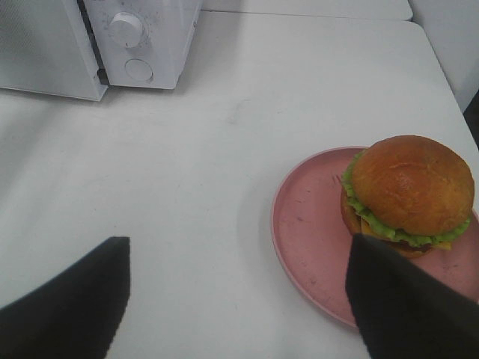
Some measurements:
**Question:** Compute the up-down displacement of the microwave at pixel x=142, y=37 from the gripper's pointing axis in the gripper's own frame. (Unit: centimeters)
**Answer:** up 5.4

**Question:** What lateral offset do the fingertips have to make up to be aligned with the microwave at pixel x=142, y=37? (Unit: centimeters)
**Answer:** left 11.0

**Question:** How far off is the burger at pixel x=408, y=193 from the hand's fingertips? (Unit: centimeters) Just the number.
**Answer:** 22.4

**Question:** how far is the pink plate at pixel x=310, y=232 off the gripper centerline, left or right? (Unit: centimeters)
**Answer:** right 7.9

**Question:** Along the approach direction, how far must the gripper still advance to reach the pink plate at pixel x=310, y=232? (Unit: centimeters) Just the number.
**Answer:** 23.3

